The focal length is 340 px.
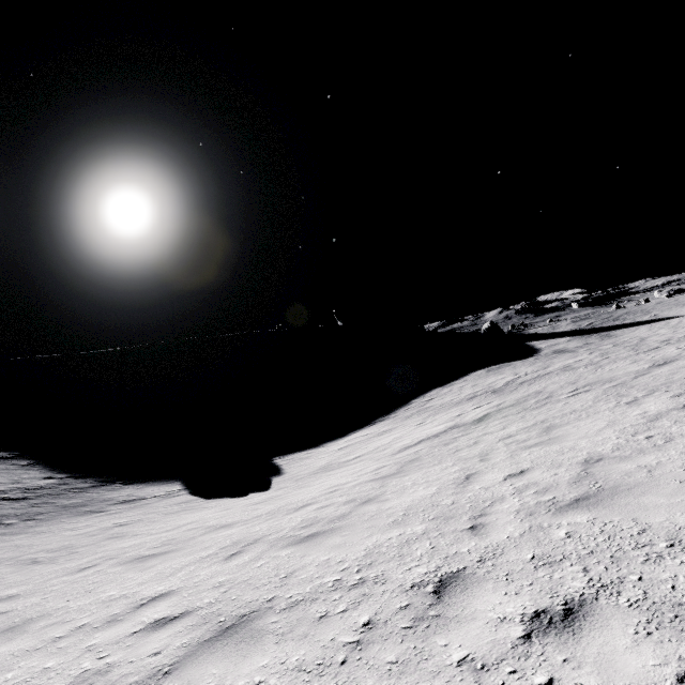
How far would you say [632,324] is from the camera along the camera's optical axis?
42.5 meters

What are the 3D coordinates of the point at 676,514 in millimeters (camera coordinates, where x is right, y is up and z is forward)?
(3378, -1735, 3459)

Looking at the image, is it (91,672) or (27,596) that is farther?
(27,596)

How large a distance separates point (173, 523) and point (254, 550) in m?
6.41

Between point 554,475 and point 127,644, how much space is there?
6.15 meters

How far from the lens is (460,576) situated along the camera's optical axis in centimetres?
342

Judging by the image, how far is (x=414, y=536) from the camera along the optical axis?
15.5 feet

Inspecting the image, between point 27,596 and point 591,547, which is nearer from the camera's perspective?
point 591,547

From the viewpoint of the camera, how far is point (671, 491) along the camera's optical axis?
3.94 m

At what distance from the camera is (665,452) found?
17.0 feet

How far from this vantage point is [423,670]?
2.34 m

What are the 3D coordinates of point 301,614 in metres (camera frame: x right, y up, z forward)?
(-0.41, -2.71, 3.40)

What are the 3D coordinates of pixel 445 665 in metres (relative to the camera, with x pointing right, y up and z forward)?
(0.71, -2.20, 2.34)

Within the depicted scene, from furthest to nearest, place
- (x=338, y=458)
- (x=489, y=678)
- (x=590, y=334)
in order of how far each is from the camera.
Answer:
(x=590, y=334)
(x=338, y=458)
(x=489, y=678)

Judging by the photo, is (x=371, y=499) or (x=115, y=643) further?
(x=371, y=499)

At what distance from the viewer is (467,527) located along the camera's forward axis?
15.1 ft

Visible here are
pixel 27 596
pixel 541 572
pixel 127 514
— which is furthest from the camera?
pixel 127 514

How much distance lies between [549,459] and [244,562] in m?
5.79

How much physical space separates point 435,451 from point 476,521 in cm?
712

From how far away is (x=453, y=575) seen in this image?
348 centimetres

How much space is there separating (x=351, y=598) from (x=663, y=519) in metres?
3.23

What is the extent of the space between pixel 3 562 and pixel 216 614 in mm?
9727

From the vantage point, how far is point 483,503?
5328 mm
